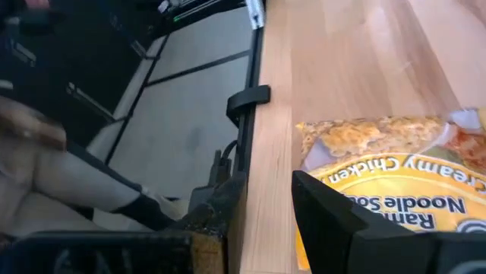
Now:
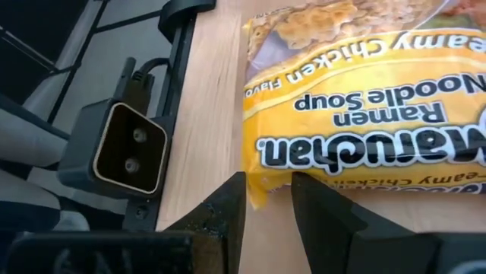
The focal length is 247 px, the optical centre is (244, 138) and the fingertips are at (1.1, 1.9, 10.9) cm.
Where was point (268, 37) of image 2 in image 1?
[315, 143]
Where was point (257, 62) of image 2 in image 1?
[308, 161]
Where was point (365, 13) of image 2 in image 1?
[385, 136]
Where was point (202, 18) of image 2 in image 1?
[260, 109]
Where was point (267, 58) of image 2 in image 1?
[315, 159]
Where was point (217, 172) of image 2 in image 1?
[283, 232]
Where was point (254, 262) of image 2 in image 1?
out of view
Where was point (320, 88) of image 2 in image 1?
[352, 190]
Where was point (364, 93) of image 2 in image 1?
[381, 198]
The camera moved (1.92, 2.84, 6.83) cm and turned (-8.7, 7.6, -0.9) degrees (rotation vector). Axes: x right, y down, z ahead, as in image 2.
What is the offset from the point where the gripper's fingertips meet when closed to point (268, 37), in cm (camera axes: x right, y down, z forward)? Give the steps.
Same point in image 1: (315, 143)
Lens distortion: small
Without the rotation = (315, 143) rotated by (8.7, -7.6, 0.9) degrees = (281, 106)
Shift in y = 106 - 37 = 69 px
Pixels from centre = 106 - 138 = -32 px
Depth = (focal length × move down - pixels from centre × move ahead) / shift = (247 × 2.84 - (-32) × 6.83) / 69 = (701.48 - (-218.56)) / 69 = 920.04 / 69 = 13.3 cm
Right of the camera = (x - centre x) × depth / focal length = (268 - 244) × 13.3 / 247 = 1.3 cm
Down from the camera = (y - centre y) × depth / focal length = (37 - 138) × 13.3 / 247 = -5.4 cm
Offset = (right, down, depth) - fingertips = (1.3, -5.4, 13.3) - (1.1, 1.9, 10.9) = (0.2, -7.3, 2.4) cm
Would closing now pinch that exact spot? no
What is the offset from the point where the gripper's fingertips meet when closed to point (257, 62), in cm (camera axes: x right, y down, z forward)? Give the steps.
Same point in image 1: (308, 161)
Lens distortion: small
Without the rotation = (308, 161) rotated by (8.7, -7.6, 0.9) degrees = (274, 124)
Shift in y = 124 - 62 = 62 px
Pixels from centre = 124 - 138 = -14 px
Depth = (focal length × move down - pixels from centre × move ahead) / shift = (247 × 2.84 - (-14) × 6.83) / 62 = (701.48 - (-95.62)) / 62 = 797.1 / 62 = 12.9 cm
Right of the camera = (x - centre x) × depth / focal length = (257 - 244) × 12.9 / 247 = 0.7 cm
Down from the camera = (y - centre y) × depth / focal length = (62 - 138) × 12.9 / 247 = -4.0 cm
Offset = (right, down, depth) - fingertips = (0.7, -4.0, 12.9) - (1.1, 1.9, 10.9) = (-0.4, -5.9, 2.0) cm
Would closing now pinch that exact spot? no
